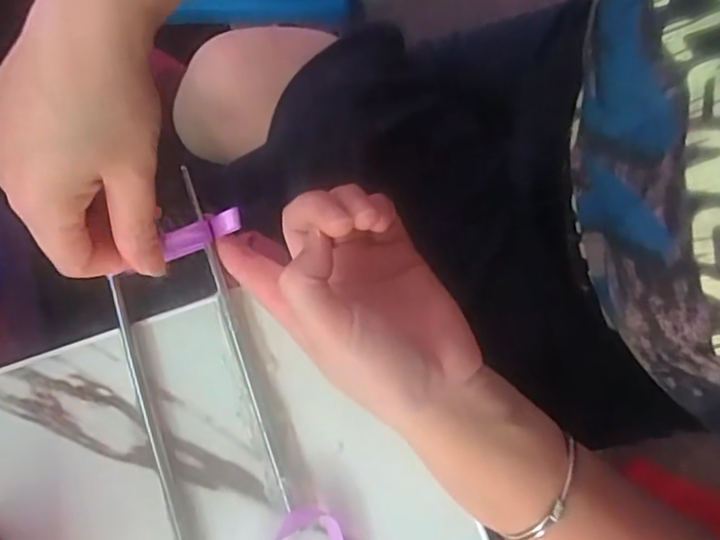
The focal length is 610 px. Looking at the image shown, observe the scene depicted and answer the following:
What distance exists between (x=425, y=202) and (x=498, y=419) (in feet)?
0.664

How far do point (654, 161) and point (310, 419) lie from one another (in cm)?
18.8

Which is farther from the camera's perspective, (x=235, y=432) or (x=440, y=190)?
(x=440, y=190)

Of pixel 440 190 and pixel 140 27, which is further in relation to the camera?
pixel 440 190

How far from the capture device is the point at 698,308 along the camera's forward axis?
220 millimetres

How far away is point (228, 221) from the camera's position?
30.1 cm

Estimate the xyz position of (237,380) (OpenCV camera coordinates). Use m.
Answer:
(-0.058, 0.053, 0.291)

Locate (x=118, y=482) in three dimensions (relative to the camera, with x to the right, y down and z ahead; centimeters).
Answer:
(-11.2, 9.9, 28.2)

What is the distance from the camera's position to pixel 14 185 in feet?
0.779

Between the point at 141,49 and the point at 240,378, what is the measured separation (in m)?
0.150

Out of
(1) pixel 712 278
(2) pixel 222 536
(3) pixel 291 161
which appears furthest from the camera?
(3) pixel 291 161

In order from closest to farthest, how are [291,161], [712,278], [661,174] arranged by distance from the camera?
[712,278]
[661,174]
[291,161]

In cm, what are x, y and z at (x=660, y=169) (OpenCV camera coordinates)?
(11.8, -4.0, 23.9)

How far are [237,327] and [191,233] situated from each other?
52mm

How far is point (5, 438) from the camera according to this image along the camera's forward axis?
0.286m

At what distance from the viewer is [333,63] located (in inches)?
16.68

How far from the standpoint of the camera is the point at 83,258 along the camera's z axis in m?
0.267

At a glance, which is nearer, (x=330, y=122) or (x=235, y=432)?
(x=235, y=432)

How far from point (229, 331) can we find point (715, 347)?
0.672 feet

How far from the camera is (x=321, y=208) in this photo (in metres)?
0.254

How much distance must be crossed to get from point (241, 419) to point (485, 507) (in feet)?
0.389

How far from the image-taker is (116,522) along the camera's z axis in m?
0.278

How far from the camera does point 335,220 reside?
0.249 m
